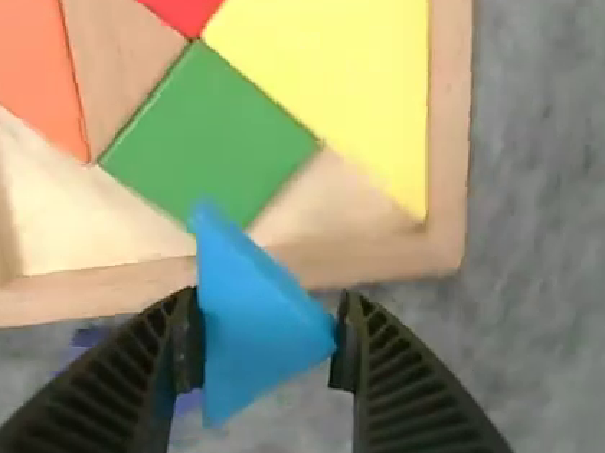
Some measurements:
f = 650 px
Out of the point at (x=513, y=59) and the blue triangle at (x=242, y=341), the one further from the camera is the point at (x=513, y=59).
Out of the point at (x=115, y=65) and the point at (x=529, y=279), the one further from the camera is the point at (x=529, y=279).
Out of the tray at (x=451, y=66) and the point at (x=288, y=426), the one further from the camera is the point at (x=288, y=426).
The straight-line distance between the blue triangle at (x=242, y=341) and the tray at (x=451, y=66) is 8.1 centimeters.
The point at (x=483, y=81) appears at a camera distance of 16.7 centimeters.
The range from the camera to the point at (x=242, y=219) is 15.7 centimeters.
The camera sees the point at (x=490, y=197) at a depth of 18.0 centimeters.
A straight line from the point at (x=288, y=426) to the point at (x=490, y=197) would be 8.7 centimeters long.
